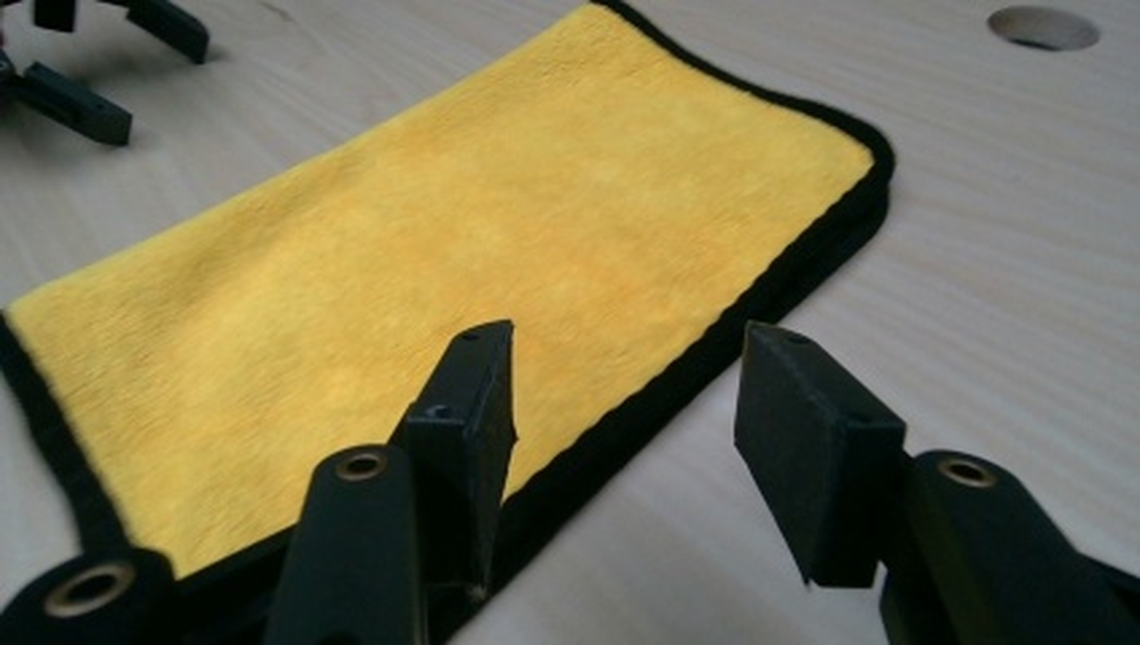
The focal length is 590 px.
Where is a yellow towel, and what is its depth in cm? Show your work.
Pixel: (614, 200)
Edge pixels: (88, 519), (857, 121)
Size in pixels = √((857 - 88)² + (519 - 121)²) = 866 px
True size ≈ 31.0 cm
Distance = focal length × true size / size in pixels = 590 × 31.0 / 866 = 21.1 cm
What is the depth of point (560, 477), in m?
0.166
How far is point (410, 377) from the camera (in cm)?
18.6
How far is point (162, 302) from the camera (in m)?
0.212
